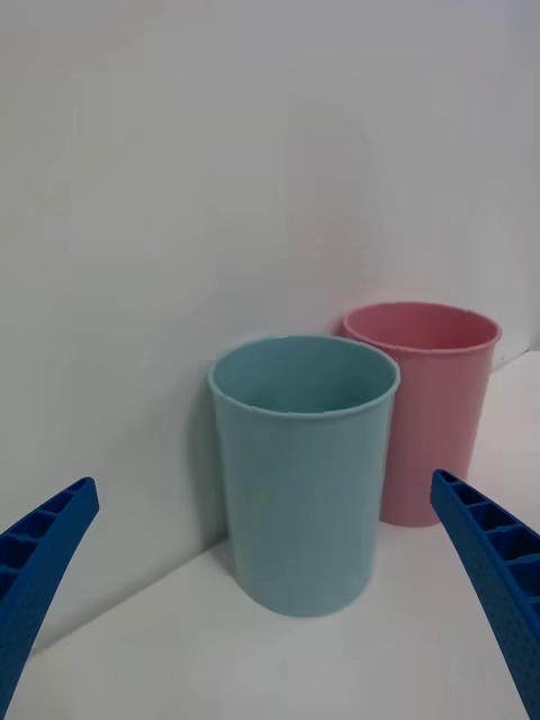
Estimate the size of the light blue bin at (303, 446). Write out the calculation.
Physical span ≈ 26.5 cm
Edge pixels: (304, 336), (304, 615)
Span in the image = 615 − 336 = 279 px
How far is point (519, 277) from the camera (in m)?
0.807
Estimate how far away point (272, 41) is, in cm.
38.3
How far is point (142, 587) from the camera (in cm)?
45.2
